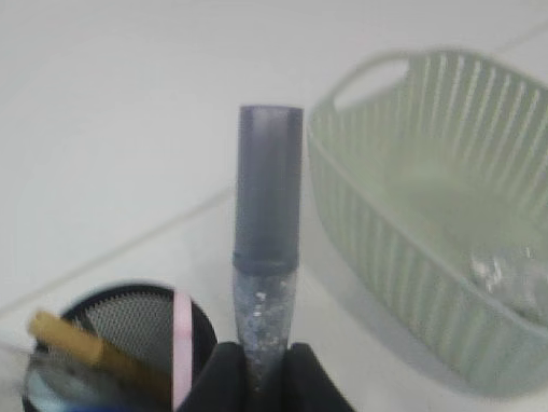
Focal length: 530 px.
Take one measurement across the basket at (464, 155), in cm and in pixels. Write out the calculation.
True span ≈ 22.1 cm
Opposite edges: (452, 50), (452, 368)
Apparent span = 368 − 50 = 318 px
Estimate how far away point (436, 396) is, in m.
0.32
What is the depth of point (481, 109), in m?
0.39
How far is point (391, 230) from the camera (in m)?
0.28
